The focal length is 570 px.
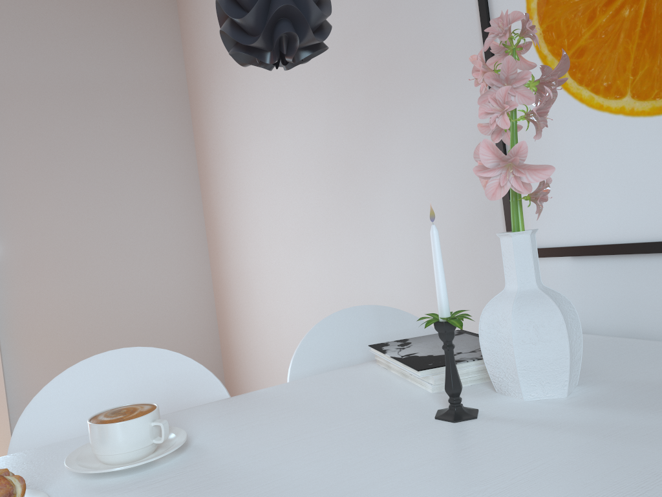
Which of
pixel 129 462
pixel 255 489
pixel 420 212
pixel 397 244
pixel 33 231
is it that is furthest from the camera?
pixel 33 231

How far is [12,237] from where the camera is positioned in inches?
113

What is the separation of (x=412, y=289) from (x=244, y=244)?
130cm

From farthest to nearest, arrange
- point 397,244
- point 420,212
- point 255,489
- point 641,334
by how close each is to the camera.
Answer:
1. point 397,244
2. point 420,212
3. point 641,334
4. point 255,489

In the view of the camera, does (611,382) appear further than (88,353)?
No

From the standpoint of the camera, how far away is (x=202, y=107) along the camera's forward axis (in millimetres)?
3162

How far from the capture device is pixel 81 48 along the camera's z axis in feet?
10.1

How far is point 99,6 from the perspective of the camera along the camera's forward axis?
10.3ft

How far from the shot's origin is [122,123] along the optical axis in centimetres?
316

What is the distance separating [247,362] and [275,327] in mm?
470

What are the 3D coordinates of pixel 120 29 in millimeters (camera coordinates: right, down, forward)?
(-1074, -1181, 3184)

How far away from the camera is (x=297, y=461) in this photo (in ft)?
2.30

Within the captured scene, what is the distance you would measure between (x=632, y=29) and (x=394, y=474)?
36.2 inches

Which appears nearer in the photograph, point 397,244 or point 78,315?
point 397,244

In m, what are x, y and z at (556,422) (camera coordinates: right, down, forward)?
(0.31, 0.23, 0.72)

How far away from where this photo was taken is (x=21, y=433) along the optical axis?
1.07 metres

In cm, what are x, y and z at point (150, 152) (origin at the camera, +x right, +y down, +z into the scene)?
(-92, -50, 323)

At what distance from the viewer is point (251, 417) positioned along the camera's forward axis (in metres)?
0.91

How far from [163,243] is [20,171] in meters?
0.80

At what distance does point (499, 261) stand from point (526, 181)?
67 centimetres

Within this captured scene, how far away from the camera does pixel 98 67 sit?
10.2 ft

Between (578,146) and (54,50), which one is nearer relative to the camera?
(578,146)

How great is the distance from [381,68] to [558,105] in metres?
0.65
